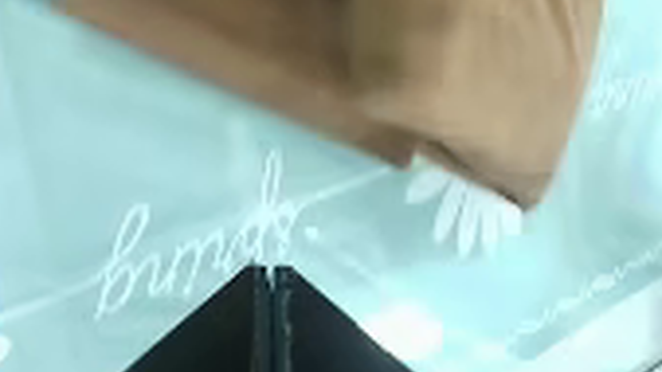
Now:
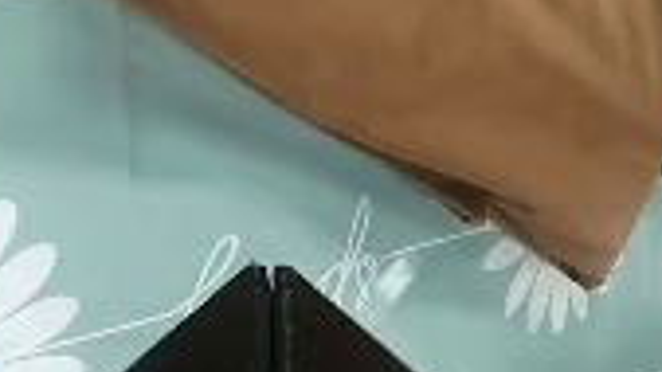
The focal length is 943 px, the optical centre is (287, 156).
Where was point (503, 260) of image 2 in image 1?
[426, 189]
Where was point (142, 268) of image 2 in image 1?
[55, 244]
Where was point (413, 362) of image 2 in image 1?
[345, 297]
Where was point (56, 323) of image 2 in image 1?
out of view
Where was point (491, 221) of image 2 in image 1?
[409, 154]
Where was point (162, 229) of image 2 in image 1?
[70, 205]
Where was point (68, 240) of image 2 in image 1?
out of view
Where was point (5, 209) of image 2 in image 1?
out of view
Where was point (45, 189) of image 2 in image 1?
out of view
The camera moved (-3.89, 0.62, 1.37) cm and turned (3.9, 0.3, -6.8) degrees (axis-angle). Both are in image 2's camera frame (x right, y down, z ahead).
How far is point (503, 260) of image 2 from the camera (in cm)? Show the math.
Same point in image 1: (426, 189)
Lens distortion: small
Without the rotation = (426, 189) rotated by (-3.9, -0.3, 6.8) degrees = (413, 269)
Parallax in x = 413 − 503 = -90 px
Pixels from centre = 413 − 287 = 126 px
Depth = (focal length × move right − pixels from centre × move ahead) / parallax = (943 × (-3.89) − 126 × 1.37) / (-90) = (-3668.27 − 172.62) / (-90) = -3840.89 / (-90) = 42.7 cm
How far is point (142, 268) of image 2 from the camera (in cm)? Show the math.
Same point in image 1: (55, 244)
Lens distortion: small
Without the rotation = (55, 244) rotated by (-3.9, -0.3, 6.8) degrees = (35, 281)
Parallax in x = 35 − 142 = -107 px
Pixels from centre = 35 − 287 = -252 px
Depth = (focal length × move right − pixels from centre × move ahead) / parallax = (943 × (-3.89) − (-252) × 1.37) / (-107) = (-3668.27 − (-345.24)) / (-107) = -3323.03 / (-107) = 31.1 cm
